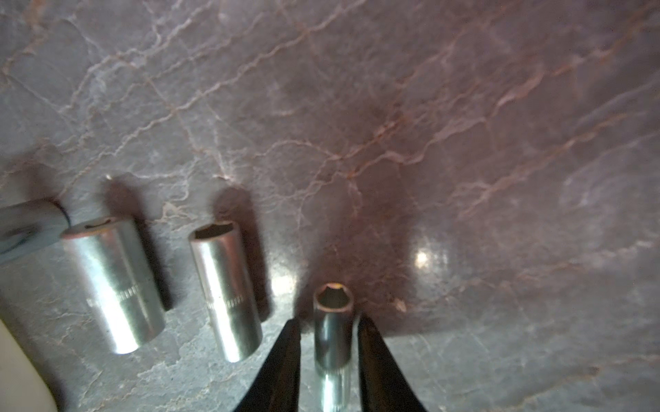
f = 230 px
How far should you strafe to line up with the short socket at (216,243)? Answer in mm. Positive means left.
36
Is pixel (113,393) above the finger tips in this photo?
no
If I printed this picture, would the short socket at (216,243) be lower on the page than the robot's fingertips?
no
